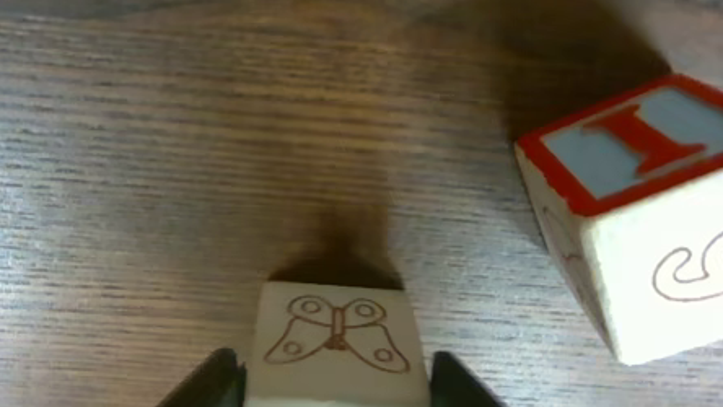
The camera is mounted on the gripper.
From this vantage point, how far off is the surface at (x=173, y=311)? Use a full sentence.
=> In this image, the depth of the surface at (x=173, y=311) is roughly 4.5 in.
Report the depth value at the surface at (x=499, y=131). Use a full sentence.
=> The surface at (x=499, y=131) sits 3.8 in from the camera.
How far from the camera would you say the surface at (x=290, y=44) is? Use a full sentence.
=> The estimated depth of the surface at (x=290, y=44) from the camera is 3.4 in.
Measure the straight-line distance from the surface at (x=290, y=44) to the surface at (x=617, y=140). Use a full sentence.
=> The surface at (x=290, y=44) and the surface at (x=617, y=140) sit about 2.1 in from each other.
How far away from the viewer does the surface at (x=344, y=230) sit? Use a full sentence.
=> The distance between the camera and the surface at (x=344, y=230) comes out to 4.2 in.
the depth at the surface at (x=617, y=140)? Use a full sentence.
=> In this image, the depth of the surface at (x=617, y=140) is roughly 3.3 in.
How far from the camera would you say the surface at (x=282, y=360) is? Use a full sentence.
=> From the lens, the surface at (x=282, y=360) is about 3.4 in away.
